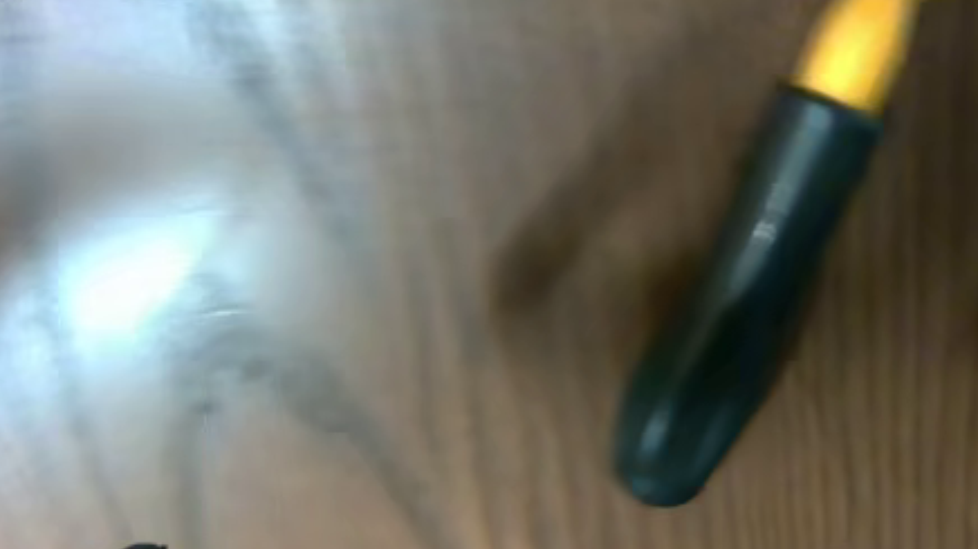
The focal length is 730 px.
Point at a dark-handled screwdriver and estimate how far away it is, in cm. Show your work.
Pixel: (705, 370)
Opposite edges: (737, 190), (829, 237)
Size in the image = sqrt((829 - 737)^2 + (237 - 190)^2) = 103 px
True size: about 1.6 cm
Depth = focal length * true size / size in the image = 730 * 1.6 / 103 = 11.3 cm
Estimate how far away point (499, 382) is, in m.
0.14
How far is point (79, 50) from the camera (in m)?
0.13
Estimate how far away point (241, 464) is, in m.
0.16
